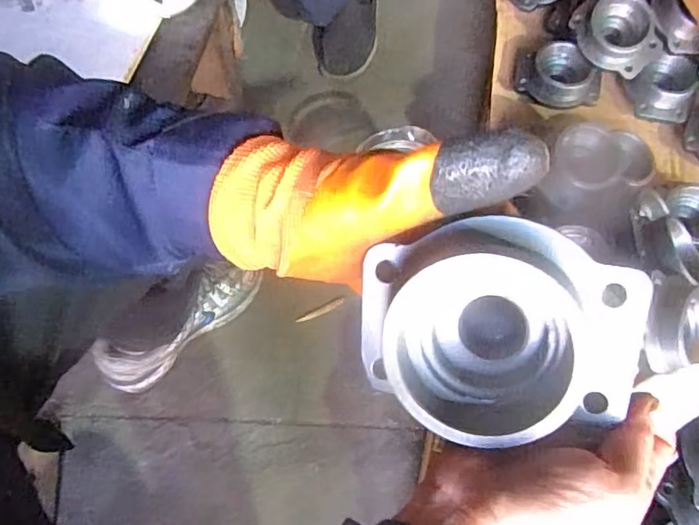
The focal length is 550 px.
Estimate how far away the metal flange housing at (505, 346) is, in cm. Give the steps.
Edges: (360, 327), (647, 327)
Real size ≈ 13.2 cm
Size in the image = 647 - 360 = 287 px
Depth = focal length × real size / size in the image = 550 × 13.2 / 287 = 25.3 cm
